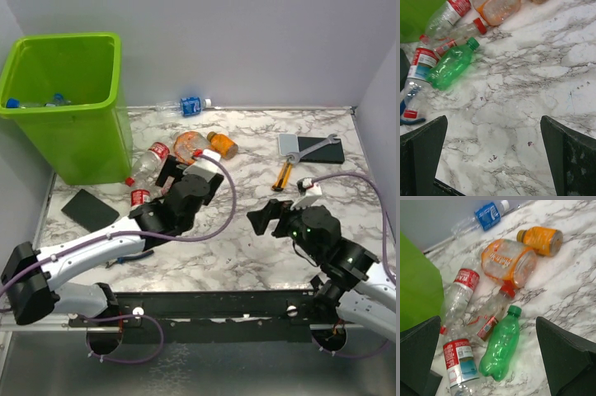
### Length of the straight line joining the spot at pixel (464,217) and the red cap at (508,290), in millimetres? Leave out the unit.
352

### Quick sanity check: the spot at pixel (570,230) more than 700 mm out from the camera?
No

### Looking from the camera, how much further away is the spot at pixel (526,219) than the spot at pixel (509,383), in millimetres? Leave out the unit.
182

